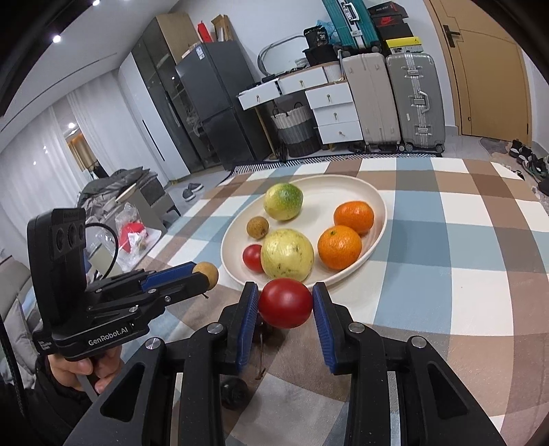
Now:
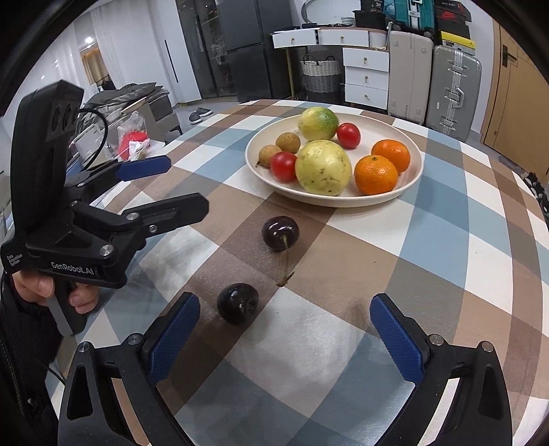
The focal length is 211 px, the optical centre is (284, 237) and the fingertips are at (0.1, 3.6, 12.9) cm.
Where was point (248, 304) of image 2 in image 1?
[234, 395]
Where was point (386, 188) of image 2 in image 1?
[349, 260]
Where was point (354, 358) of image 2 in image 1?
[336, 423]
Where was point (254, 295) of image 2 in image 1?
[243, 386]
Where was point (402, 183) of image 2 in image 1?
[371, 241]
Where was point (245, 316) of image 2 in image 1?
[236, 404]
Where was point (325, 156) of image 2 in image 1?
[280, 250]
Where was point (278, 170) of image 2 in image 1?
[250, 265]
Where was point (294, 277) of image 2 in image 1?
[275, 365]
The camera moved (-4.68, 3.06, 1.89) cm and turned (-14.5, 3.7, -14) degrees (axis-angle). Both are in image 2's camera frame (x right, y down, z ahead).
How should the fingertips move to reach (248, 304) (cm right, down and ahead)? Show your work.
Same point in image 1: (234, 395)
Lens distortion: too large to triangulate
Estimated depth ≈ 13.2 cm
Right of the camera ≈ -2.4 cm
Down from the camera ≈ 4.4 cm
From the fingertips = (right, down, depth) - fingertips = (-2.4, 4.4, 13.2) - (0.1, 3.6, 12.9) = (-2.5, 0.8, 0.3) cm
Would closing now pinch that exact spot? maybe
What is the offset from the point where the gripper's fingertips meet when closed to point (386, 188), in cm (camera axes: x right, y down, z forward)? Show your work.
Same point in image 1: (349, 260)
Lens distortion: too large to triangulate
Estimated depth ≈ 18.0 cm
Right of the camera ≈ 9.7 cm
Down from the camera ≈ -4.6 cm
From the fingertips = (right, down, depth) - fingertips = (9.7, -4.6, 18.0) - (0.1, 3.6, 12.9) = (9.6, -8.2, 5.1) cm
Would closing now pinch that exact spot? no
